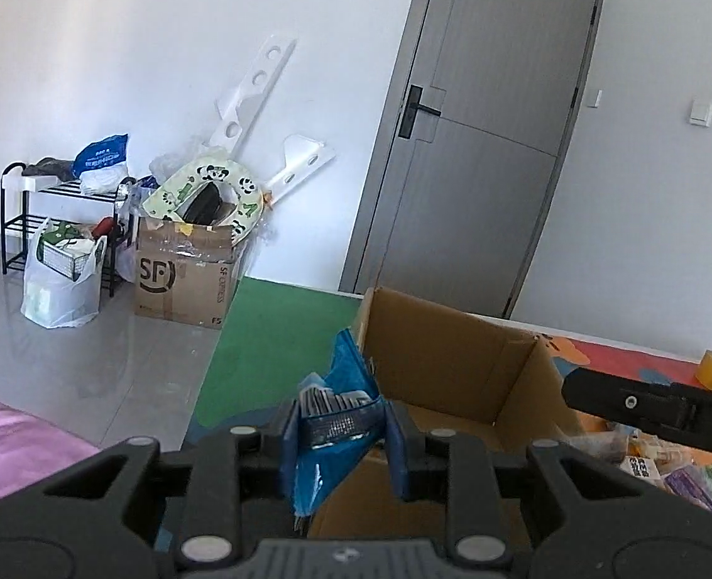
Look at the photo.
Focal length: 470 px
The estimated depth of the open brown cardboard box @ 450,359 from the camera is 1.3 ft.
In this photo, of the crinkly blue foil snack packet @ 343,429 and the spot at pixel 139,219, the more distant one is the spot at pixel 139,219.
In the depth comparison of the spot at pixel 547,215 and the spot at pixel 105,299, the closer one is the spot at pixel 105,299.
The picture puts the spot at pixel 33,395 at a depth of 3.9 ft.
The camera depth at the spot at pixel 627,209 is 5.0 ft.
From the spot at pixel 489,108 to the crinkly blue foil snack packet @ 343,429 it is 6.7 ft.
